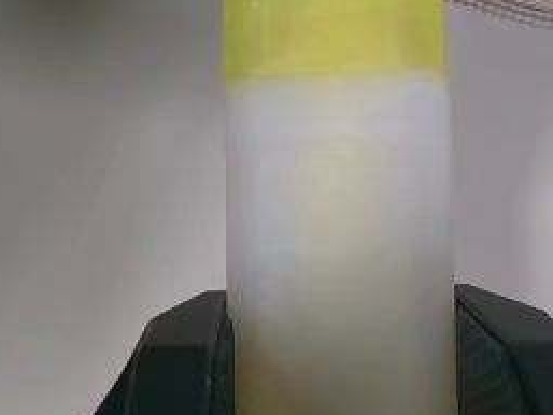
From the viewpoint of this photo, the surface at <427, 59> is 91 millimetres away.
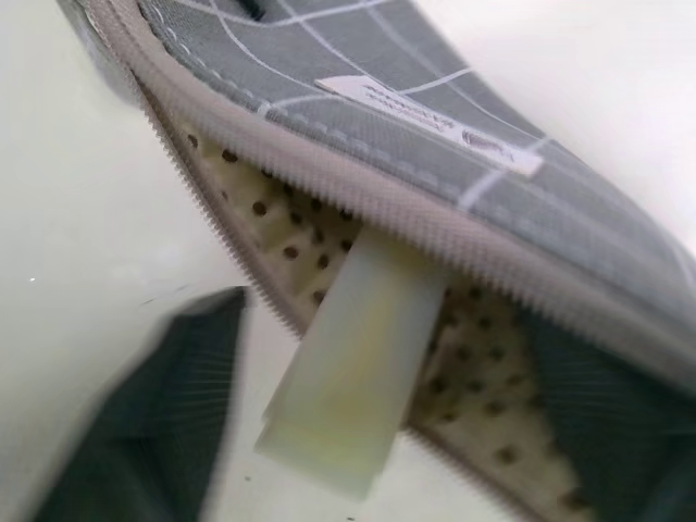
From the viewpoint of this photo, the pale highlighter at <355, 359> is 79 millimetres away.
